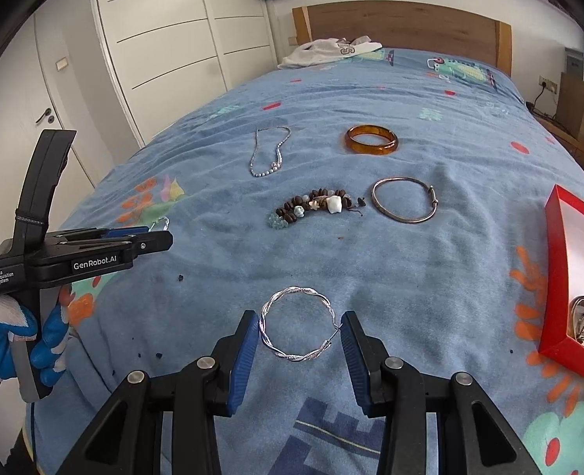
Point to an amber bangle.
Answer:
(371,139)

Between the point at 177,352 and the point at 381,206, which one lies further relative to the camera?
the point at 381,206

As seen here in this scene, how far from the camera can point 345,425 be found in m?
0.107

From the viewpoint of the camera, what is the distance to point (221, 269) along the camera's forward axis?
0.691 feet

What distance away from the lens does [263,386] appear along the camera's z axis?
13.3cm

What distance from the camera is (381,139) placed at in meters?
0.310

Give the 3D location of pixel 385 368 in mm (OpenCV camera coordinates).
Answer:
(31, 43, 68)

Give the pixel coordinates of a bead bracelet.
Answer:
[334, 204]

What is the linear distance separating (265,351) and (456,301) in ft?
0.450

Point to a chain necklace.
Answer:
(269, 154)

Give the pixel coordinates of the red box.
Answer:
[560,286]

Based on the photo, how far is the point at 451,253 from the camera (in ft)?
0.528

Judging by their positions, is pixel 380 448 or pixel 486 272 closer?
pixel 380 448

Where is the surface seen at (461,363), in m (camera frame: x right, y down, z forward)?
(0.108, 0.078, 0.109)

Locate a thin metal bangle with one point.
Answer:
(406,199)

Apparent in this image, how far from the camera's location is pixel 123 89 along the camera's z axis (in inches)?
30.61

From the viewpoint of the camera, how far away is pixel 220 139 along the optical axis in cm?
41.7

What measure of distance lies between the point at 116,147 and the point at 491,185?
5.424 feet

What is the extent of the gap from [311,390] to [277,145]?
32.3 centimetres

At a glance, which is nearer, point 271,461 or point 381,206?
point 271,461

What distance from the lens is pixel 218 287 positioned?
0.643ft

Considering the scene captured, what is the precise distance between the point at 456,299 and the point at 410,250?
55 mm

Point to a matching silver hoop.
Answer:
[299, 325]
